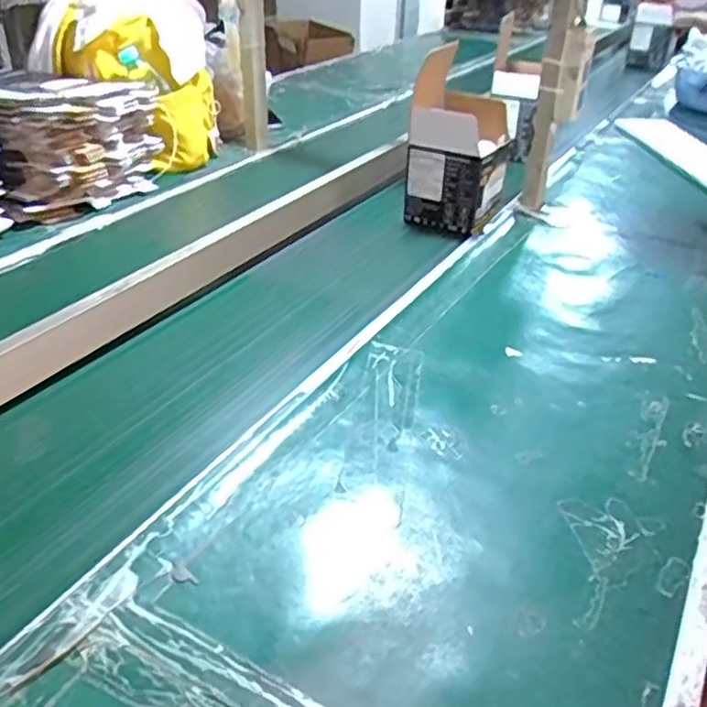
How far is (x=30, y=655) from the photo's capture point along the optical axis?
48.6 cm

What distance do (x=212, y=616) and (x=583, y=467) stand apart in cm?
36.2

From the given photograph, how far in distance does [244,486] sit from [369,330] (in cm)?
29.1

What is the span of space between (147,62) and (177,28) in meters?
0.098

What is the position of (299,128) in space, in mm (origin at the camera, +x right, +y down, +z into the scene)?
(-125, -514, 1638)

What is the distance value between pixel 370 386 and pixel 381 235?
0.431 m

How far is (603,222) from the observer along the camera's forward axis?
1242 millimetres

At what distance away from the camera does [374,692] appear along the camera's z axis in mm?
472

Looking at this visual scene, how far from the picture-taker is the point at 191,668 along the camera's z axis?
1.590ft

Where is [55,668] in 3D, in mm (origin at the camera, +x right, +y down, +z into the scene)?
(-201, 212, 482)

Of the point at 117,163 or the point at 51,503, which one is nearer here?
the point at 51,503

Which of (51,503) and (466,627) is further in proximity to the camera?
(51,503)

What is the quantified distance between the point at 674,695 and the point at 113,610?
1.294 ft

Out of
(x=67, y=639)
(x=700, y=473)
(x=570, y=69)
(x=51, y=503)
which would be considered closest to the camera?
(x=67, y=639)

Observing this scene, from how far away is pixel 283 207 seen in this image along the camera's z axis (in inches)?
42.30

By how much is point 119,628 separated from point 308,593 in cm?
13.6

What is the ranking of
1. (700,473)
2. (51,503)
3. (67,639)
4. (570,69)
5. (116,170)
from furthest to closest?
(116,170) > (570,69) > (700,473) > (51,503) > (67,639)

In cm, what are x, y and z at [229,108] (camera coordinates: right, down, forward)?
(-26.7, -52.8, 154.2)

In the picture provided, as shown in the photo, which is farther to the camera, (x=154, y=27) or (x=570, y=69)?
(x=154, y=27)

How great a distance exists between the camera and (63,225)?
1.131m

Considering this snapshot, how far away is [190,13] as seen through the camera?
137.9cm

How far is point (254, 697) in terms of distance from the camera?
0.466 metres

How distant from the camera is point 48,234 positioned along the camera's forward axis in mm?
1095
